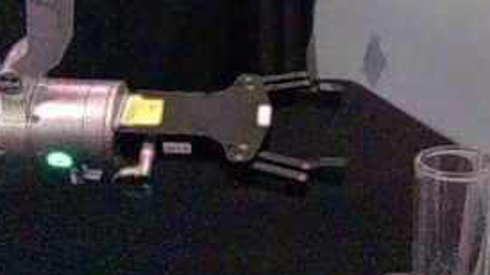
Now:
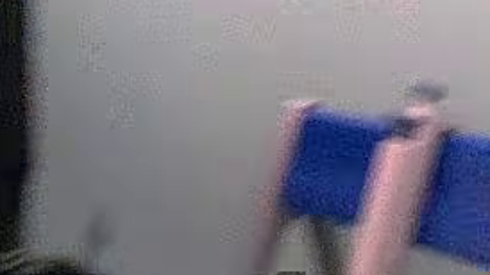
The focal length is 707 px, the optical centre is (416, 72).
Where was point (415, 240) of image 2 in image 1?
out of view
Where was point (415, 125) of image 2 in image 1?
out of view
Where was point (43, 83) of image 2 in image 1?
out of view
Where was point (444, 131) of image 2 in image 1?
out of view
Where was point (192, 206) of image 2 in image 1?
[461, 35]
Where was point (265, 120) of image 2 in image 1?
out of view
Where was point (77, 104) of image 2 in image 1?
out of view
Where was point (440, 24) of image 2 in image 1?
out of view
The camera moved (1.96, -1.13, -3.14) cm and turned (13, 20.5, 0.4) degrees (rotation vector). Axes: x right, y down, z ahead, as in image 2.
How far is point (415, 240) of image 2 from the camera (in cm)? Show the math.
Match in image 1: out of view, so can't triangulate
Depth ~ 40.1 cm
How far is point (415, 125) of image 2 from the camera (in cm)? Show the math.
Match in image 1: out of view, so can't triangulate
Depth ~ 38.9 cm
